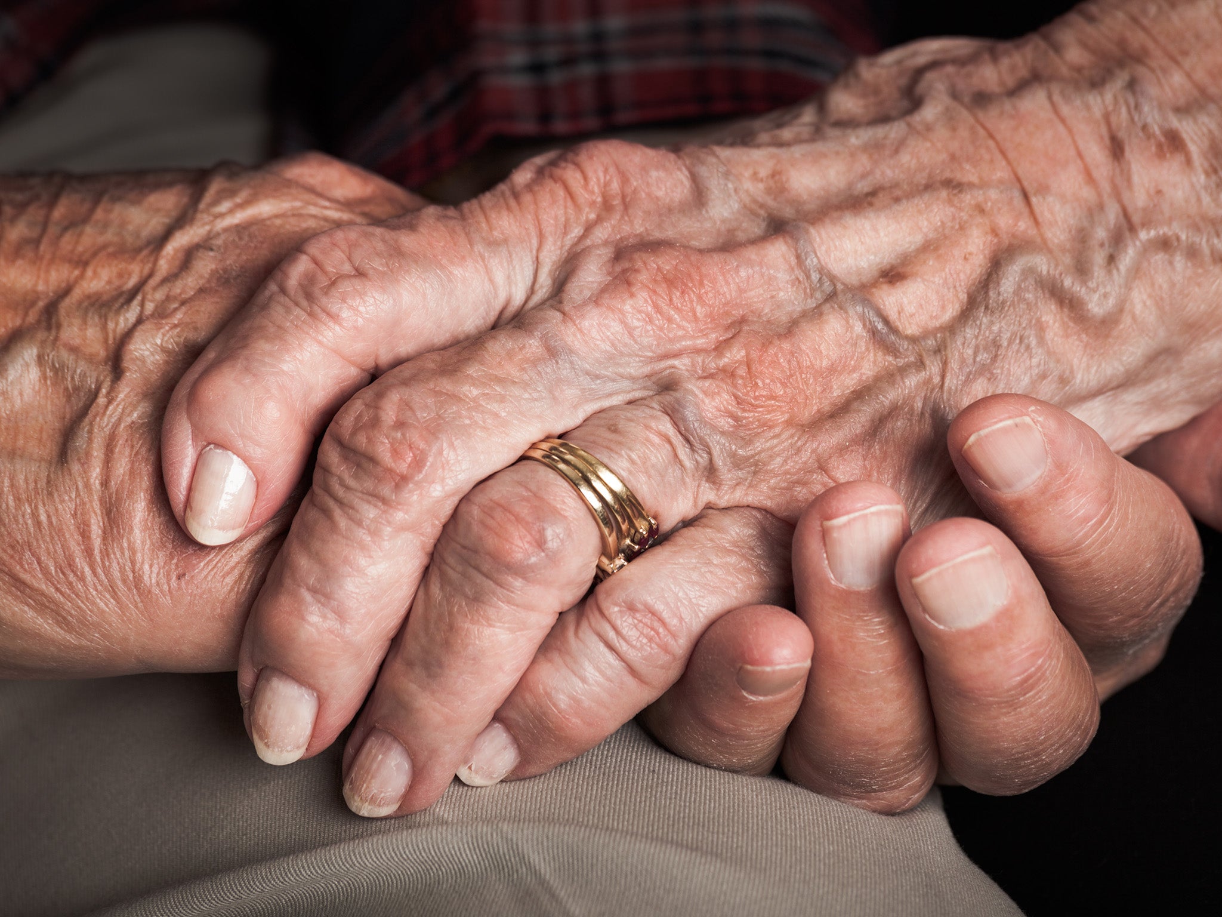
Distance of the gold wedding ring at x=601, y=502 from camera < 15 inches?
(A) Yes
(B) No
(A) Yes
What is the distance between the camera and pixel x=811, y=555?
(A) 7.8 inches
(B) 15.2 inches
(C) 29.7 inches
(A) 7.8 inches
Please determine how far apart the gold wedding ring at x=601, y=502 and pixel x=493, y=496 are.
0.6 inches
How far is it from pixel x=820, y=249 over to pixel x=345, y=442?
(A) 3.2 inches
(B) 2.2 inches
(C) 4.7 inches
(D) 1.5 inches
(A) 3.2 inches
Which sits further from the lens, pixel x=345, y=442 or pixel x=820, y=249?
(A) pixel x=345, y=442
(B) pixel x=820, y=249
(B) pixel x=820, y=249
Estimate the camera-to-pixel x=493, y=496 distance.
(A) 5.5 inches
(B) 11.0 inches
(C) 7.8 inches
(C) 7.8 inches
